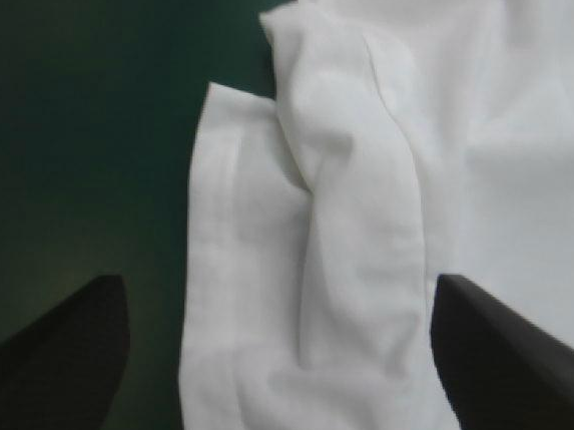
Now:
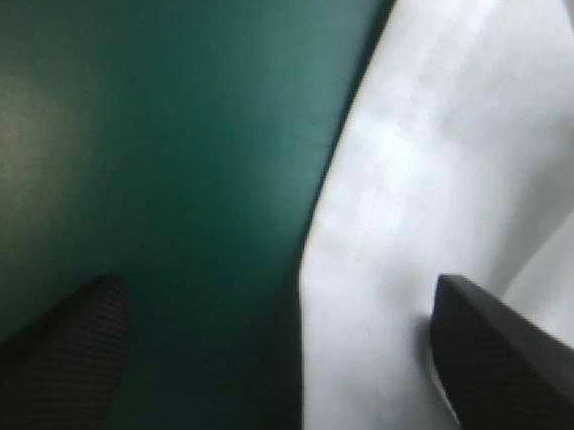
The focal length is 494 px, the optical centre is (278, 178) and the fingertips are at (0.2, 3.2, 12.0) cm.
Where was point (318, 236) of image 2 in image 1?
[188, 318]
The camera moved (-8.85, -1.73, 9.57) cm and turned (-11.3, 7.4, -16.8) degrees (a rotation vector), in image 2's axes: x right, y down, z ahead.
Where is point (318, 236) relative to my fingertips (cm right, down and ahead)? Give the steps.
Match in image 1: (188, 318)
Lens distortion: small
Corrected for the turn = (188, 318) rotated by (11.3, -7.4, 16.8) degrees = (101, 180)
Parallax in x = 101 − 318 = -217 px
Pixels from centre = 101 − 278 = -177 px
Depth = (focal length × move right − pixels from centre × move ahead) / parallax = (494 × (-8.85) − (-177) × 9.57) / (-217) = (-4371.9 − (-1693.89)) / (-217) = -2678.01 / (-217) = 12.3 cm
Right of the camera = (x − centre x) × depth / focal length = (318 − 278) × 12.3 / 494 = 1.0 cm
Down from the camera = (y − centre y) × depth / focal length = (236 − 178) × 12.3 / 494 = 1.4 cm
Offset = (right, down, depth) − fingertips = (1.0, 1.4, 12.3) − (0.2, 3.2, 12.0) = (0.8, -1.8, 0.3) cm
Between the fingers? maybe
